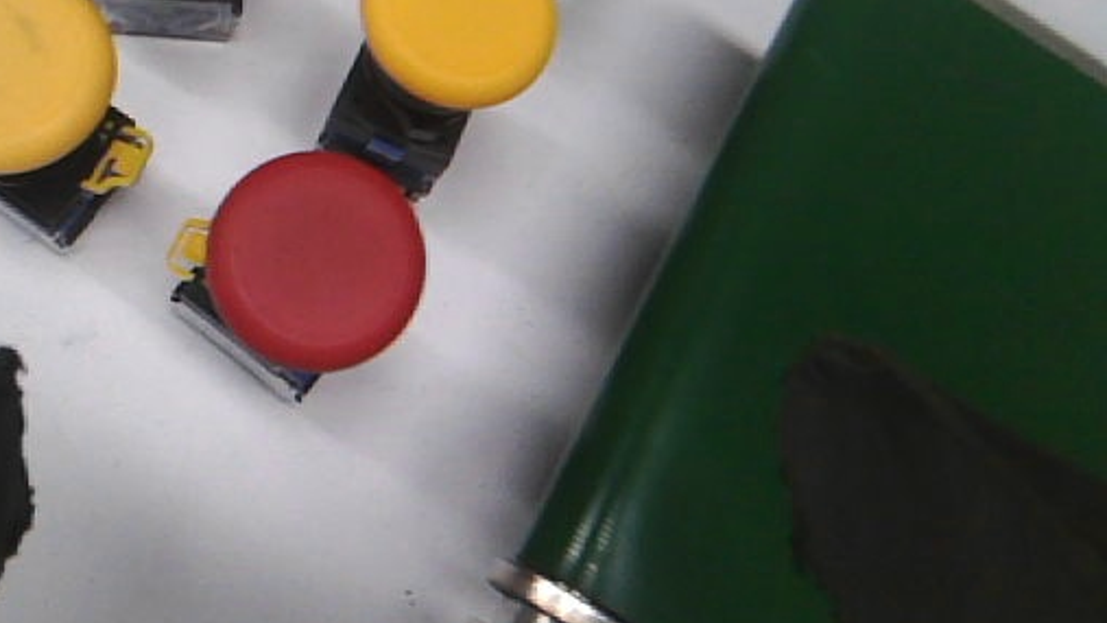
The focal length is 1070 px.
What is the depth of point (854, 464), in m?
0.092
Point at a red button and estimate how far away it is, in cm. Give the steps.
Position in the image: (313, 267)
Edges: (315, 151), (315, 370)
Span in the image = 370 - 151 = 219 px
Physical span: about 3.8 cm
Depth = focal length * physical span / span in the image = 1070 * 3.8 / 219 = 18.6 cm
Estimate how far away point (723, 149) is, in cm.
22.3
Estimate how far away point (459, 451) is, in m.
0.254
